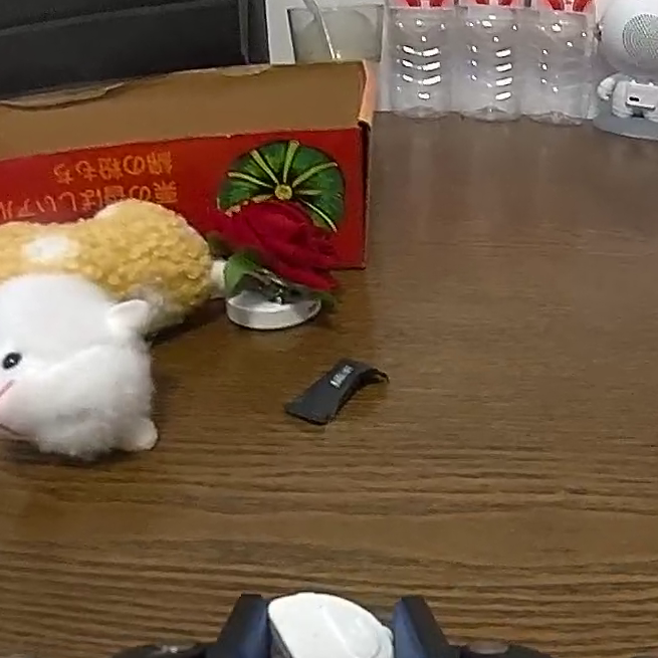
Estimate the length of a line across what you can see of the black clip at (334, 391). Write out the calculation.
Real size ≈ 3.2 cm
Opposite edges: (298, 419), (370, 365)
Apparent size = √((370 − 298)² + (419 − 365)²) = 90 px
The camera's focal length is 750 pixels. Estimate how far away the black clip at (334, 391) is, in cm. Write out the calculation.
Distance = focal length × real size / apparent size = 750 × 3.2 / 90 = 26.7 cm
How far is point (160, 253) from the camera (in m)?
0.277
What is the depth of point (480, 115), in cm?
63.1
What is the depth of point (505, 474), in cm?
22.4
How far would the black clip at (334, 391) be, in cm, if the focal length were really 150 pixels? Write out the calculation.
Distance = focal length × real size / apparent size = 150 × 3.2 / 90 = 5.3 cm
